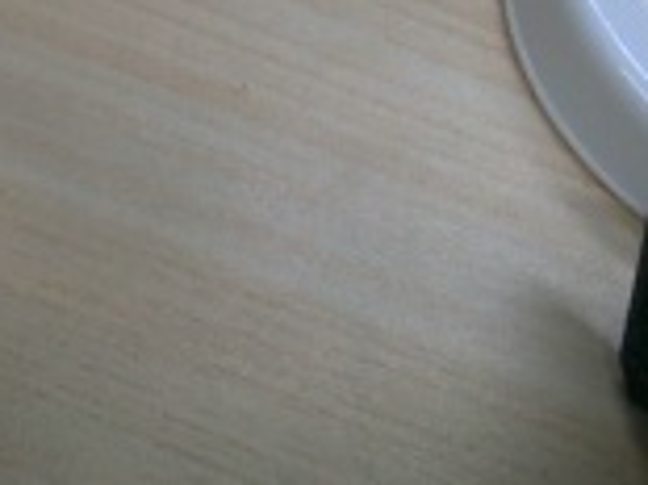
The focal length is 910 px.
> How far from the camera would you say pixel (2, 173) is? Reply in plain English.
Maybe 4.0 inches.
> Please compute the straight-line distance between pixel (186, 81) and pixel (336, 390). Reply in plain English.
Approximately 1.6 inches.
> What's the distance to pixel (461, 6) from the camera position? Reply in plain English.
About 4.8 inches from the camera.
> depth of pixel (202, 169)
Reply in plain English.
It's 4.2 inches away.
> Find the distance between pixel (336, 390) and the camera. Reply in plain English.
4.0 inches.
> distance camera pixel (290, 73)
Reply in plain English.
It's about 4.5 inches away.
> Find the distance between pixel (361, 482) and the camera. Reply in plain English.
I'd say 3.8 inches.
